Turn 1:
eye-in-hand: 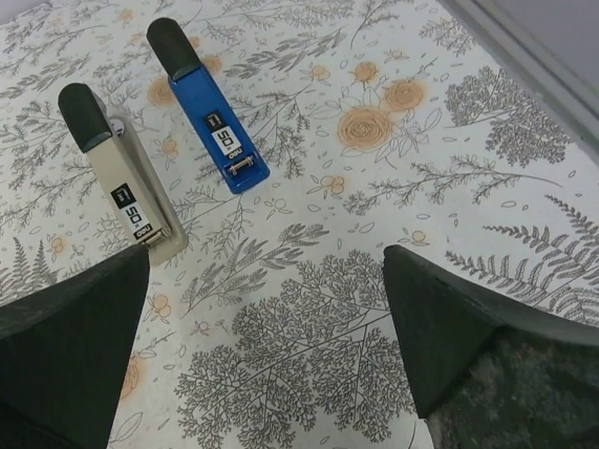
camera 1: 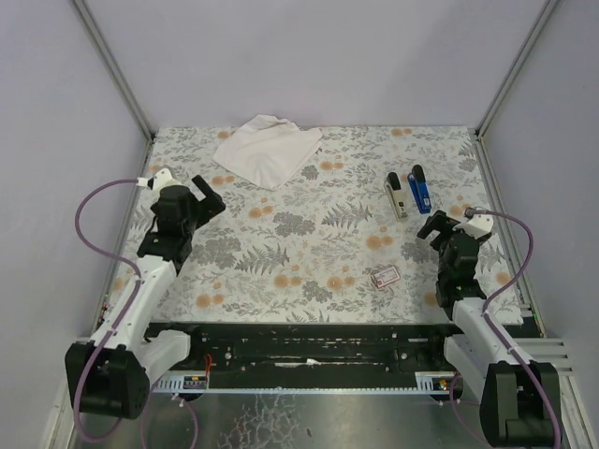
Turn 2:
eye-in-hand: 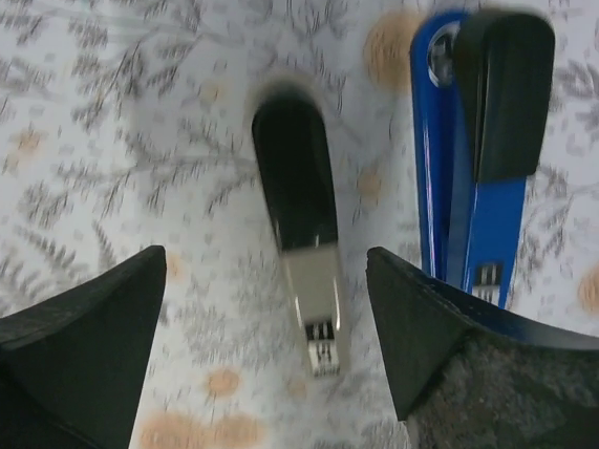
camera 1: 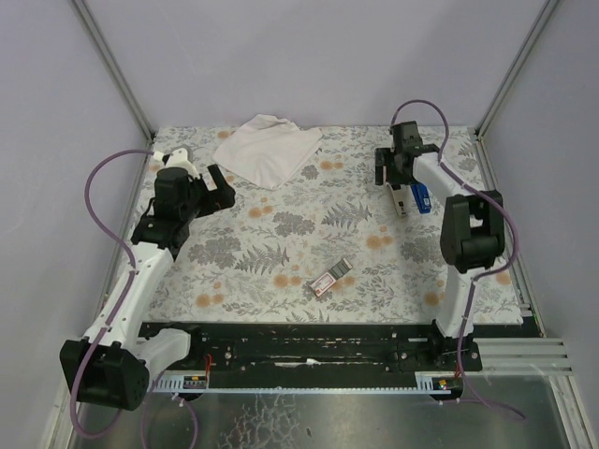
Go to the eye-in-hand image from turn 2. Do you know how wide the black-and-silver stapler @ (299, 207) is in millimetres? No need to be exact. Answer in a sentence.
A gripper closing on the black-and-silver stapler @ (299, 207) needs an opening of about 25 mm.
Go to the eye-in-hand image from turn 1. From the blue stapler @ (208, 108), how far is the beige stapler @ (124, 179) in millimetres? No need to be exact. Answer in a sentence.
In the real scene, the blue stapler @ (208, 108) and the beige stapler @ (124, 179) are separated by 76 mm, point to point.
